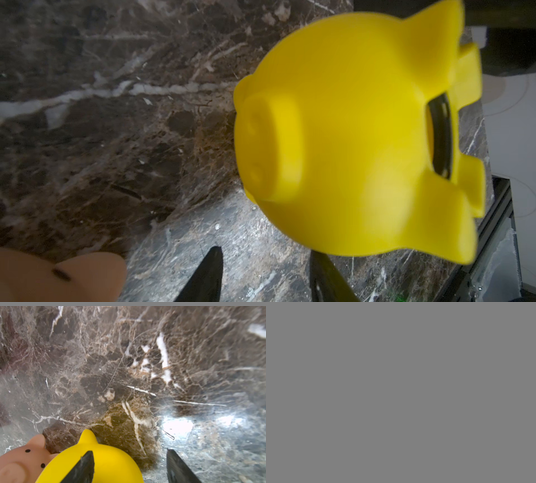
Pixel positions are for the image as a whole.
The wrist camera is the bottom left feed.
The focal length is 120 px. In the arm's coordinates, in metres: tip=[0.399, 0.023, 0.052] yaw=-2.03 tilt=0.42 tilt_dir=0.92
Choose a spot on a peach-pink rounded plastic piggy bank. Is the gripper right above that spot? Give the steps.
Peach-pink rounded plastic piggy bank: at (15, 467)
Going straight down, the gripper lands at: (145, 424)
Error right in the picture ≈ -0.189 m
Error up in the picture ≈ -0.092 m
Picture right, in the arm's axes = (cos(yaw), sin(yaw)) = (cos(-2.03), sin(-2.03)) = (-0.443, -0.896)
Picture up, in the arm's axes = (-sin(yaw), cos(yaw)) = (0.896, -0.443)
Move = error right * picture right + error up * picture up = -0.189 * (-0.443, -0.896) + (-0.092) * (0.896, -0.443) = (0.001, 0.210) m
Goal = tip + move = (0.399, 0.023) + (0.001, 0.210) = (0.400, 0.233) m
Length of the move = sqrt(0.001^2 + 0.210^2) = 0.210 m
Lined up (within 0.02 m)? 0.210 >= 0.02, so no
